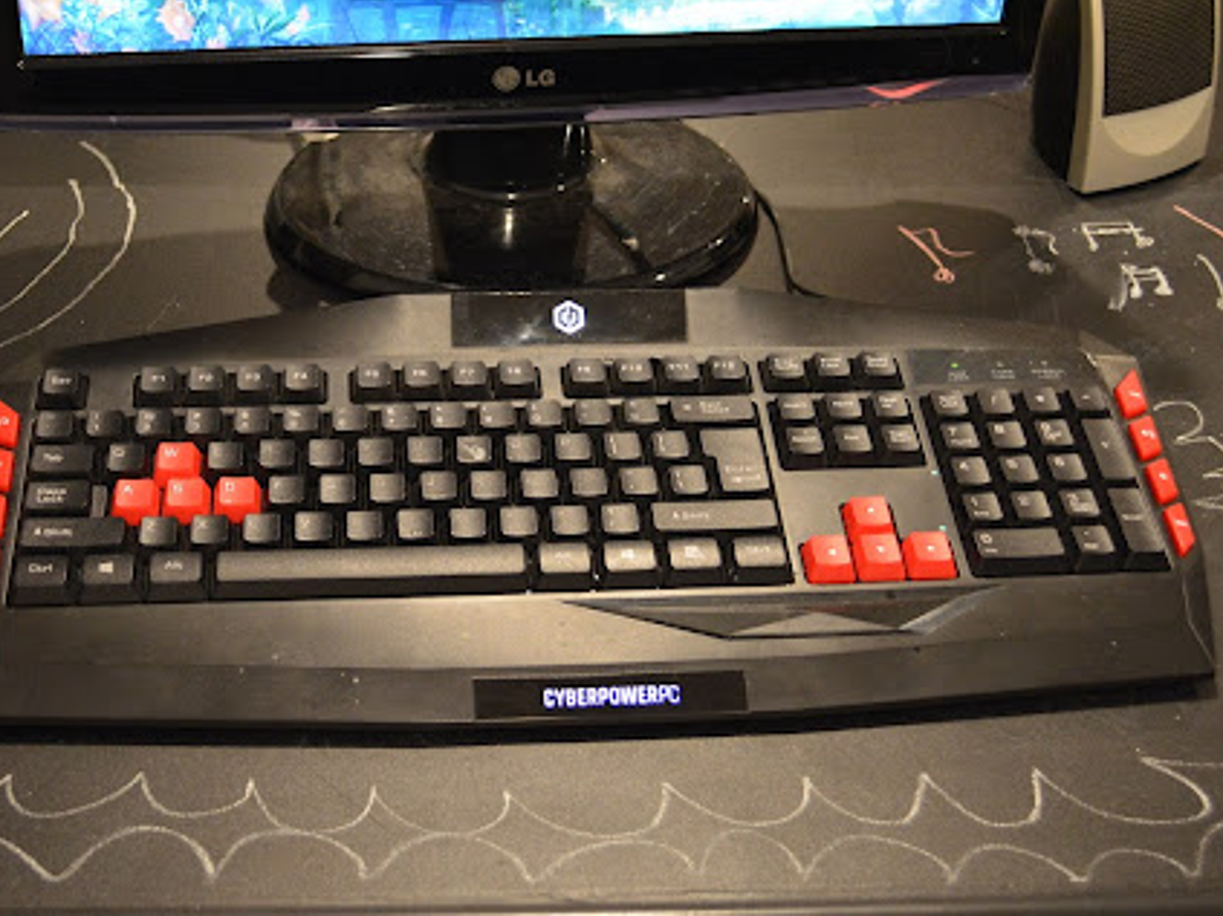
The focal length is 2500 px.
Okay, the monitor stand versus the black key near (371, 570): which one's closer to the camera? Answer in JSON.
Answer:
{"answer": "black key"}
Sanity check: how long is the black key near (371, 570) really (cm)? Answer in JSON.
Answer:
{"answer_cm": 11.9}
I'd like the real length of the monitor stand, please. Measure in cm. Answer in JSON.
Answer:
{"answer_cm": 22.2}
What's the distance to the gaming keyboard from the camera position (cm)? Answer in JSON.
Answer:
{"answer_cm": 96.2}
